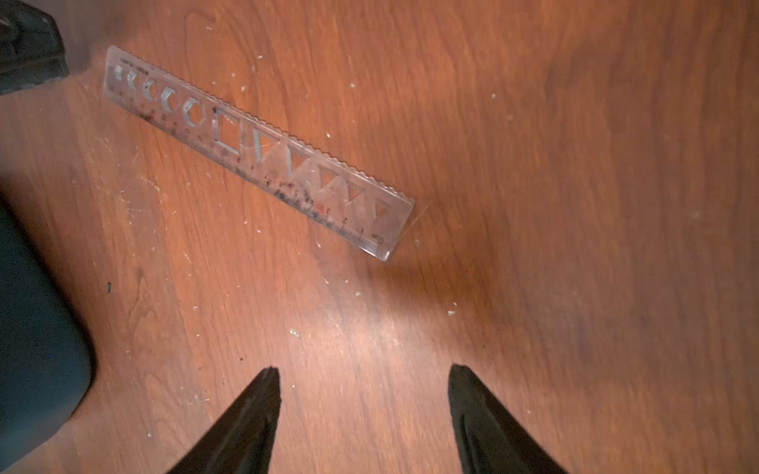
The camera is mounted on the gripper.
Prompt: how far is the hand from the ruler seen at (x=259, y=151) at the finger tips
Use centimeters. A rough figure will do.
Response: 12

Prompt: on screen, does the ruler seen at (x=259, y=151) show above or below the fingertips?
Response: above

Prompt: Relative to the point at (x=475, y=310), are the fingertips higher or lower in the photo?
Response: lower

